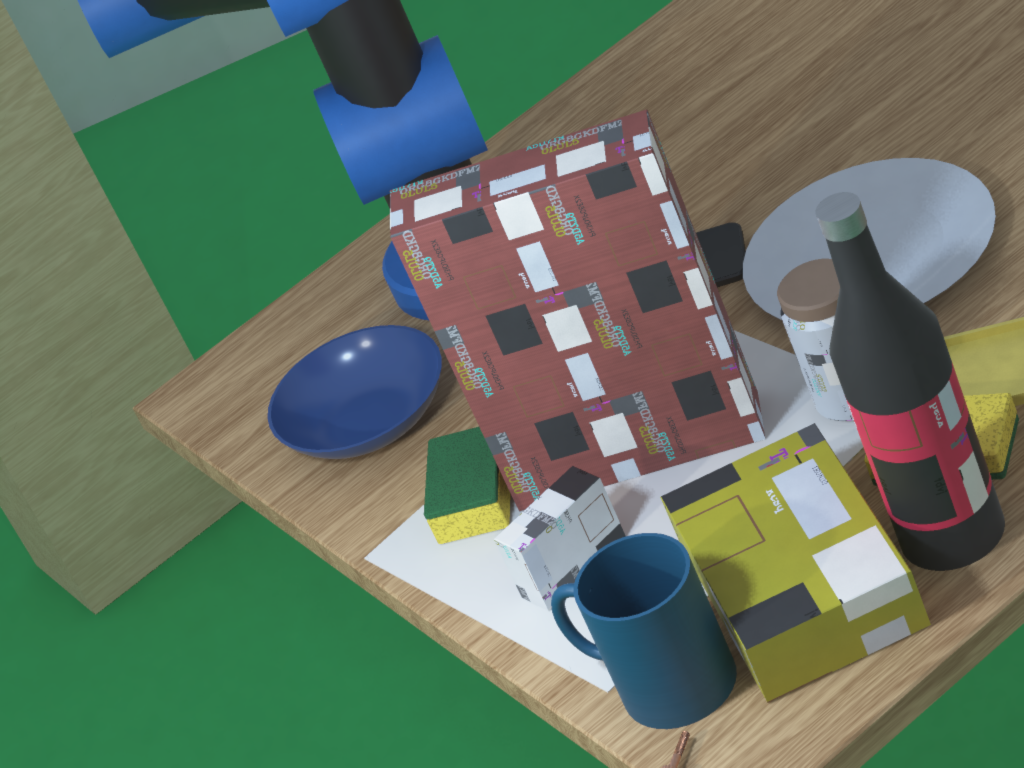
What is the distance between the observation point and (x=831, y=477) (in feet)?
7.116

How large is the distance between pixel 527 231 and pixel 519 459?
211 millimetres

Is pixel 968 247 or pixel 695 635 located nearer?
pixel 695 635

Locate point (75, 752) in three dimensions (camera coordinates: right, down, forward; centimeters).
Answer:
(-53.2, 44.9, 372.9)

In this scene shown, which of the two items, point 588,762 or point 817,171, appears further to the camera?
point 588,762

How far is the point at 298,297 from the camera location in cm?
266.9

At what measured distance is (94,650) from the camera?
12.680 feet

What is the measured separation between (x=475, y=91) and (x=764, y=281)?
215.6 cm

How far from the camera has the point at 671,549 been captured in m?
2.104

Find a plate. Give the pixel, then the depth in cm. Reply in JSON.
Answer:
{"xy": [905, 222], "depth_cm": 244.8}

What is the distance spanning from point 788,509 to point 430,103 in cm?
50.8

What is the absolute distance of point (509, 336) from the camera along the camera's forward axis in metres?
2.240

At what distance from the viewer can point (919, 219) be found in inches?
96.23

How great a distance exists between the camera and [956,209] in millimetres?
2428

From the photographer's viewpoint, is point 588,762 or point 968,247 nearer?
point 968,247

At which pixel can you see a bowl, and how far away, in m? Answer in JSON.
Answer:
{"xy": [356, 392], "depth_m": 2.528}

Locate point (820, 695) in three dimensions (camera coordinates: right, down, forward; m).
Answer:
(0.211, 0.213, 2.091)

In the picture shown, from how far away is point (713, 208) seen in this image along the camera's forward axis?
2558 millimetres

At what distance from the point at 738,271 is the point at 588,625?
1.572 feet
